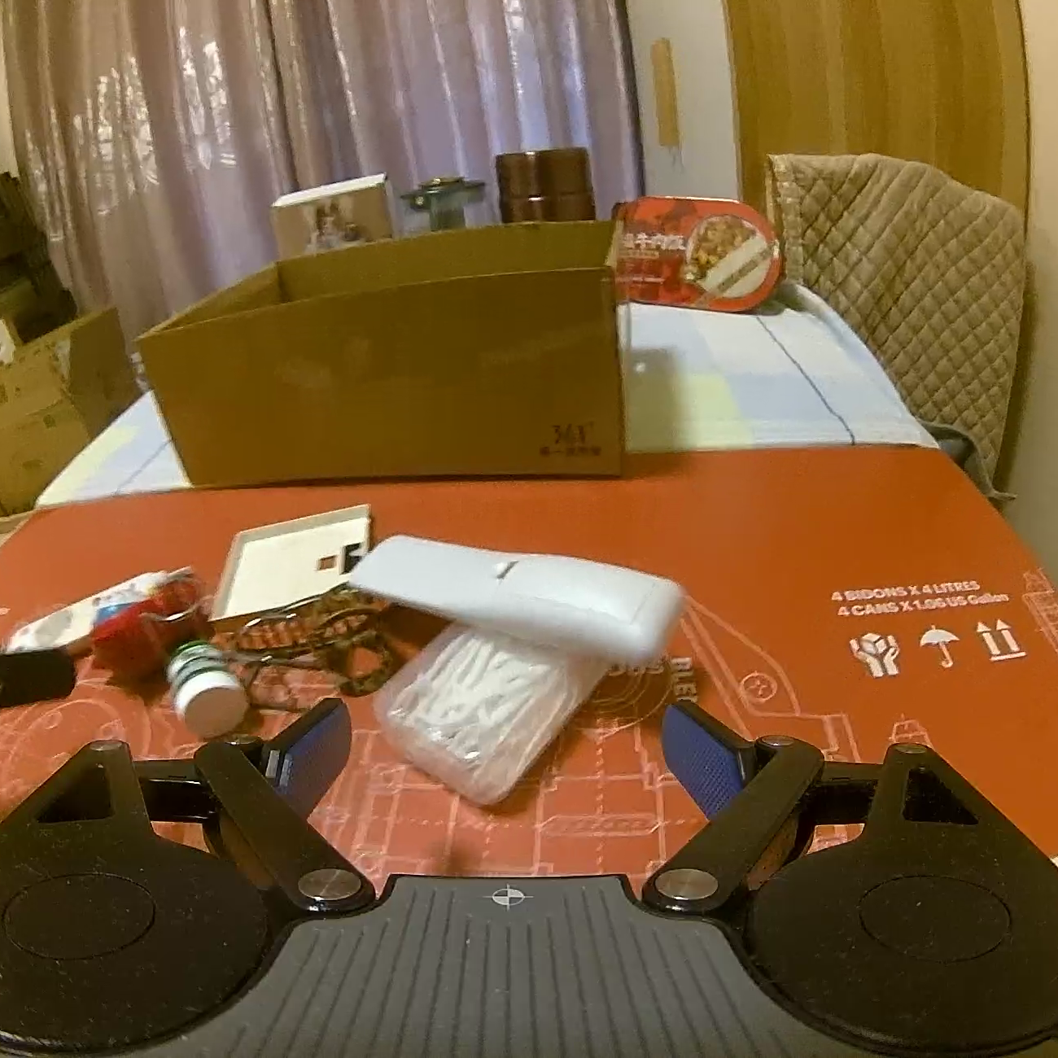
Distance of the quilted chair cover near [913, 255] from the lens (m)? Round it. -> 0.58 m, roughly.
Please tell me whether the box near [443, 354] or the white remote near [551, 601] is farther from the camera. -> It would be the box.
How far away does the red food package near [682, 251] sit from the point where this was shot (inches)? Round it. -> The camera is 23 in from the red food package near [682, 251].
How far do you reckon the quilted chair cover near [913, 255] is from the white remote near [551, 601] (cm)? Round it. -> Best guess: 75 cm.
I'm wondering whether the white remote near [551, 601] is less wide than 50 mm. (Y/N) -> Y
